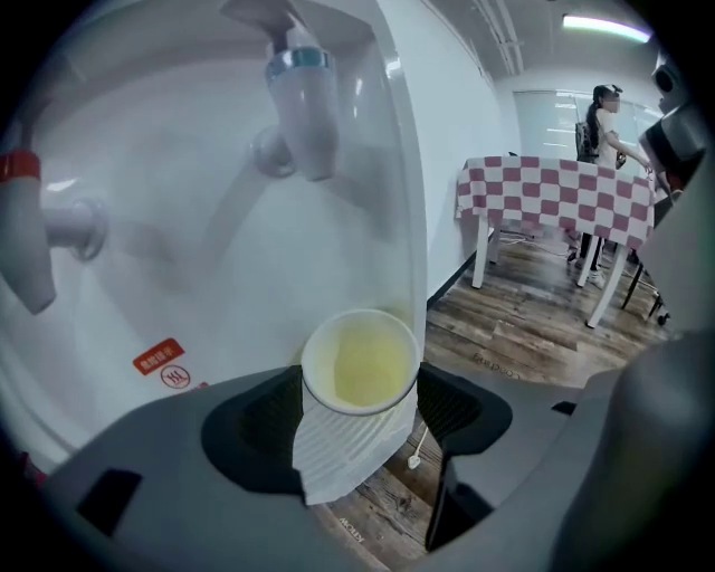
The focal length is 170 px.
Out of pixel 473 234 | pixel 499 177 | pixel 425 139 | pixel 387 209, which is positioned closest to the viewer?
pixel 387 209

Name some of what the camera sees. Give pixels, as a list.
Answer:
- white ribbed paper cup [359, 373]
- pale blue tap [304, 106]
- red tap [26, 229]
- white water dispenser [168, 225]

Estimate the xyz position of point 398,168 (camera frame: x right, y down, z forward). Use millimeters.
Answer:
(28, -82, 103)

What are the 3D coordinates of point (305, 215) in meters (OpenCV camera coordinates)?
(-0.029, -0.038, 0.086)

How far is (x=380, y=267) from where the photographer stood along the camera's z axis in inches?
4.93

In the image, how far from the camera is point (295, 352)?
0.10 m

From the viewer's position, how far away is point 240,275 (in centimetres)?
7.4

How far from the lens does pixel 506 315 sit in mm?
674

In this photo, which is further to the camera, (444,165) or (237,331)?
(444,165)

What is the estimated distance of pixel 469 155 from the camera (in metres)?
0.73

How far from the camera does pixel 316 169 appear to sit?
75 millimetres

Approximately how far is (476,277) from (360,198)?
41.09 inches

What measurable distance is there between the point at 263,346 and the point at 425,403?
0.320ft

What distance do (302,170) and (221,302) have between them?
7.8 centimetres

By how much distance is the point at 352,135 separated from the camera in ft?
0.26

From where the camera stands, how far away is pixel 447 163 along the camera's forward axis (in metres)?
0.60

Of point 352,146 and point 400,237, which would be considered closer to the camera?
point 352,146

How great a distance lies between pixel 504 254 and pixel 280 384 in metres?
1.73
